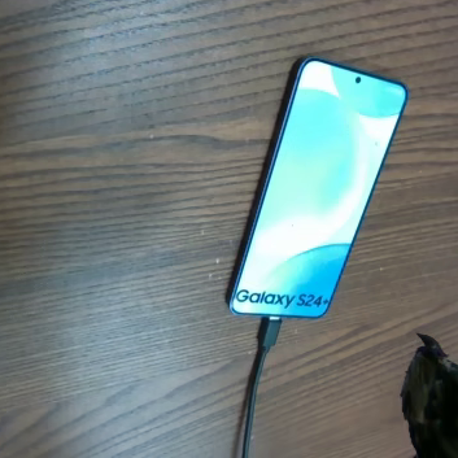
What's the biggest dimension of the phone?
I make the phone about 15.6cm.

